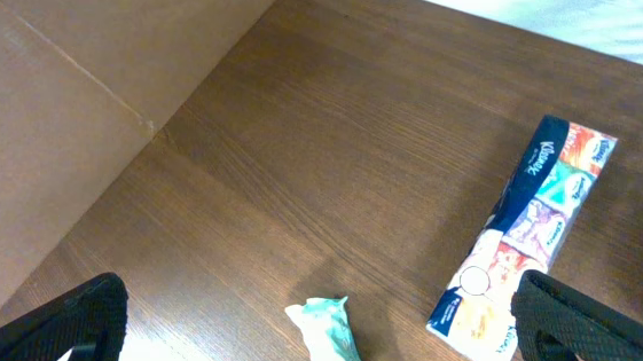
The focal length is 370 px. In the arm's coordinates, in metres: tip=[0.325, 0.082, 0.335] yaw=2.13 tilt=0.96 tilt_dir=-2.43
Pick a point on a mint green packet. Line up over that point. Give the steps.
Mint green packet: at (319, 316)
Spot straight below the gripper: (401, 341)
Gap right in the image ≈ -0.078 m
Gap up in the image ≈ 0.022 m
Image right, in the arm's axes = (cos(yaw), sin(yaw)) = (cos(2.13), sin(2.13)) = (-0.531, 0.848)
Image up, in the arm's axes = (-sin(yaw), cos(yaw)) = (-0.848, -0.531)
Move = gap right * image right + gap up * image up = -0.078 * (-0.531, 0.848) + 0.022 * (-0.848, -0.531) = (0.023, -0.078) m
Goal = tip + move = (0.325, 0.082) + (0.023, -0.078) = (0.348, 0.004) m
Distance to move = sqrt(0.023^2 + (-0.078)^2) = 0.081 m
Lined up before moving (within 0.02 m)? 0.081 >= 0.02, so no
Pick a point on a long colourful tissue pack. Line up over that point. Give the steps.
Long colourful tissue pack: at (520, 240)
Spot straight below the gripper: (401, 341)
Gap right in the image ≈ 0.123 m
Gap up in the image ≈ 0.086 m
Image right, in the arm's axes = (cos(yaw), sin(yaw)) = (cos(2.13), sin(2.13)) = (-0.531, 0.848)
Image up, in the arm's axes = (-sin(yaw), cos(yaw)) = (-0.848, -0.531)
Move = gap right * image right + gap up * image up = 0.123 * (-0.531, 0.848) + 0.086 * (-0.848, -0.531) = (-0.138, 0.059) m
Goal = tip + move = (0.325, 0.082) + (-0.138, 0.059) = (0.187, 0.141) m
Distance to move = sqrt((-0.138)^2 + 0.059^2) = 0.150 m
Lined up before moving (within 0.02 m)? 0.150 >= 0.02, so no
